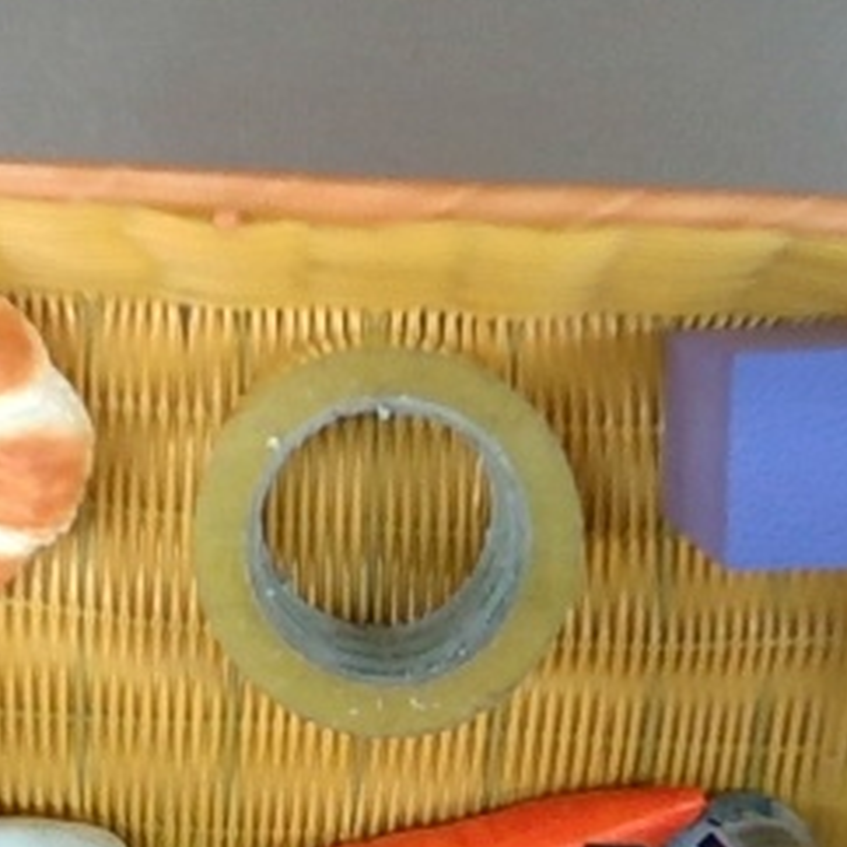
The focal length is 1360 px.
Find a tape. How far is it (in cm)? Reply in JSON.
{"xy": [365, 677], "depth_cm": 39.0}
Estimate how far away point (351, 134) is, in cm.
42.0
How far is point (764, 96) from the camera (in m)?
0.417
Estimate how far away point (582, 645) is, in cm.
43.6
